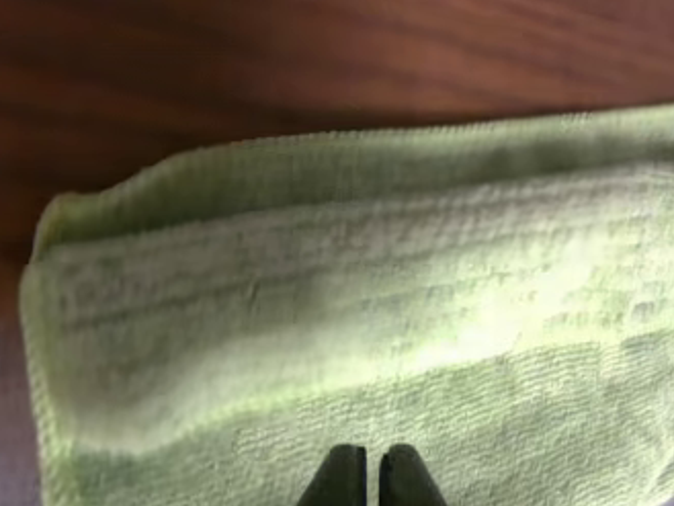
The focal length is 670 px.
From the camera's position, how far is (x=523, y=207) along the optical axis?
0.542ft

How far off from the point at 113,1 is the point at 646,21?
0.567ft

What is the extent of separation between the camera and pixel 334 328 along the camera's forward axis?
0.140m

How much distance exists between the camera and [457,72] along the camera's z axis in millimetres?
174

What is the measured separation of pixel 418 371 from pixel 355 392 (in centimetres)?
1.9

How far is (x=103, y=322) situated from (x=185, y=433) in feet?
0.090

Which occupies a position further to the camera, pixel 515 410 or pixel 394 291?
pixel 515 410

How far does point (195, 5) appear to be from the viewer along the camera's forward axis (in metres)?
0.135

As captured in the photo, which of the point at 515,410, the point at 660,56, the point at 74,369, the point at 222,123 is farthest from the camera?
the point at 660,56

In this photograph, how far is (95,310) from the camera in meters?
0.120

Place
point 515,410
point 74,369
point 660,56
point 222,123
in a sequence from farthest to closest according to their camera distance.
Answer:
point 660,56
point 515,410
point 222,123
point 74,369

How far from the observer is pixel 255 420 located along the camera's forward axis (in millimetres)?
137

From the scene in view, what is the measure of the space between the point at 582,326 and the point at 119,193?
13.1 cm

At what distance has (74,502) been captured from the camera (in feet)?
0.410

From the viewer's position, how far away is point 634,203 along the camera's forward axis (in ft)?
0.600

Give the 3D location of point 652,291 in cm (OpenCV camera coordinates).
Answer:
(9.9, 1.2, 20.4)

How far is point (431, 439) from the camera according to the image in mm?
157

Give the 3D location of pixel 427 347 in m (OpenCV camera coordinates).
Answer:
(0.021, 0.022, 0.156)

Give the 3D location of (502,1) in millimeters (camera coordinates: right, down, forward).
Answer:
(46, -70, 180)

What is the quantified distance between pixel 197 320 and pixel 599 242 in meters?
0.112

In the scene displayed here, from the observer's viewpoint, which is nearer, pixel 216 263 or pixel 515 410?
pixel 216 263

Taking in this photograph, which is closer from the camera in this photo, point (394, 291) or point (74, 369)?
point (74, 369)
